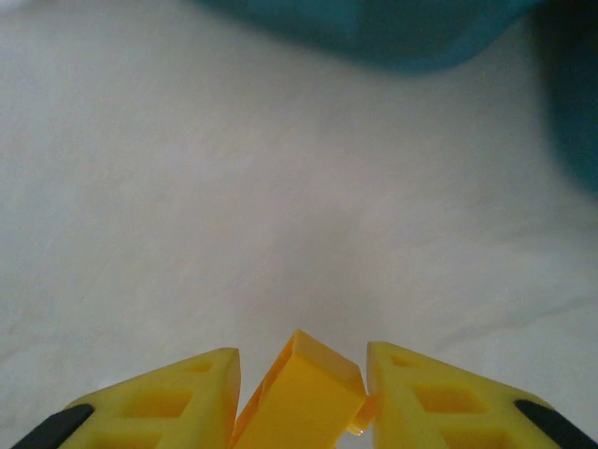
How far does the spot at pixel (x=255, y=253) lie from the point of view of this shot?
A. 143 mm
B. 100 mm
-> A
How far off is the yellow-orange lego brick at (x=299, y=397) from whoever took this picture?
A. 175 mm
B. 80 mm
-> B
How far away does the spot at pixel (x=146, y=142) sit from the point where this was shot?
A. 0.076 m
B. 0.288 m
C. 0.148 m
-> C
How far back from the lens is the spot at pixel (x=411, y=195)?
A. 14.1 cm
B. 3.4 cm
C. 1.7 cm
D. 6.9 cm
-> A
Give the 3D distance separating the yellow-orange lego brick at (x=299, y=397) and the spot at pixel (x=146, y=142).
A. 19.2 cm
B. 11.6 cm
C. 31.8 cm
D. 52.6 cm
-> B
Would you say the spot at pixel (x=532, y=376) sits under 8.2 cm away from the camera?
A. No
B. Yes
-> A
